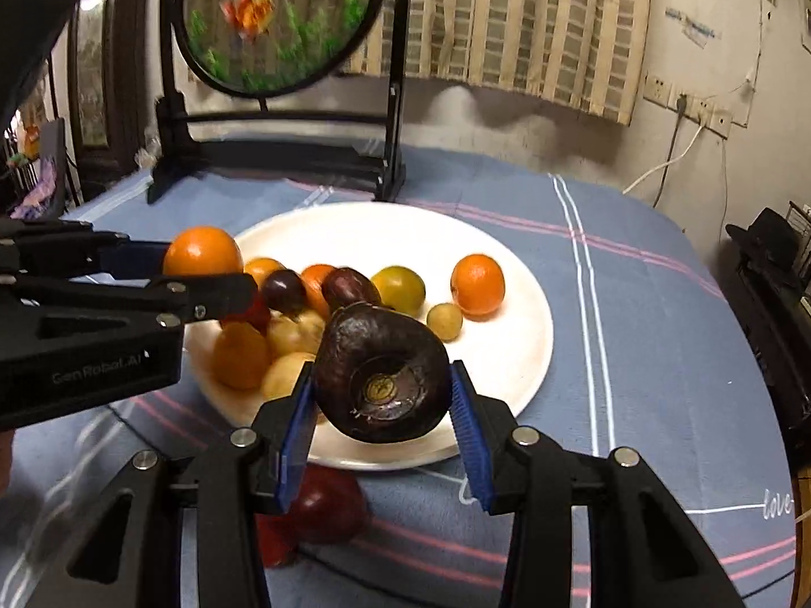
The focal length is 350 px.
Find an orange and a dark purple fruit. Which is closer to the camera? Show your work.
Orange: at (477, 278), depth ≈ 24.1 cm
Dark purple fruit: at (344, 286), depth ≈ 19.5 cm
Depths: 19.5 < 24.1
Closer: dark purple fruit
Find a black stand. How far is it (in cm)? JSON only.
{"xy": [196, 157], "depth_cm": 45.4}
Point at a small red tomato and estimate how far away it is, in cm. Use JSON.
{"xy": [328, 512], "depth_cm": 12.5}
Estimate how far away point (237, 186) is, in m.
0.436
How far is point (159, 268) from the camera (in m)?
0.142
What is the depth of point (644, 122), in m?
0.724
